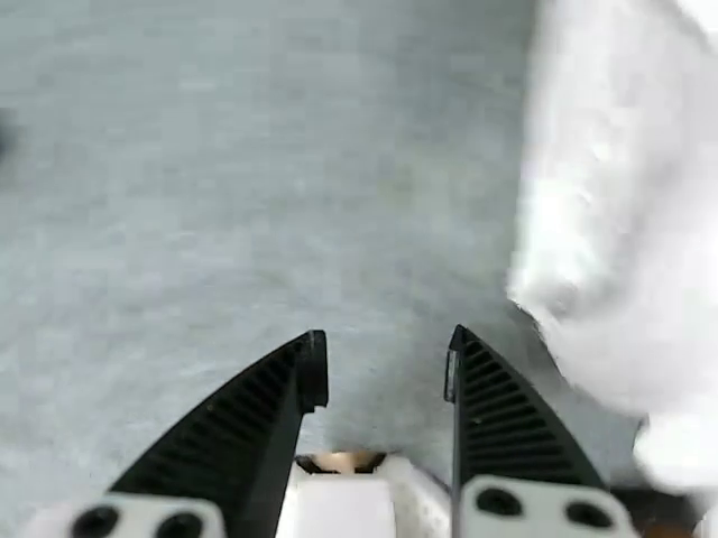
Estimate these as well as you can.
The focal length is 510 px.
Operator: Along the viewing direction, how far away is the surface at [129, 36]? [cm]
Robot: approx. 15.3cm
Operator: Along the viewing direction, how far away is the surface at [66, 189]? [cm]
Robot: approx. 17.8cm
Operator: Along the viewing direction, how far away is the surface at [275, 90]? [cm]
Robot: approx. 15.9cm
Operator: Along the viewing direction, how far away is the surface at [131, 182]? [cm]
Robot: approx. 17.6cm
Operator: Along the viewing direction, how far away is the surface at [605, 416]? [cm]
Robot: approx. 23.1cm
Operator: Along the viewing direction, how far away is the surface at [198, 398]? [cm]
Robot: approx. 23.3cm
